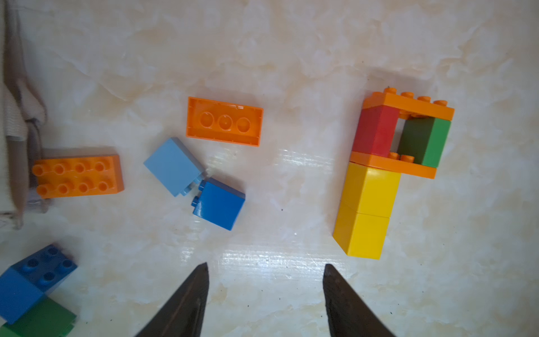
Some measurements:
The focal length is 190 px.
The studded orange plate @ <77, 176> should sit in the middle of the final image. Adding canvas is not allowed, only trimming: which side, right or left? Right
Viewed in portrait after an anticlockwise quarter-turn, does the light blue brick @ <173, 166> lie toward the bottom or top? Bottom
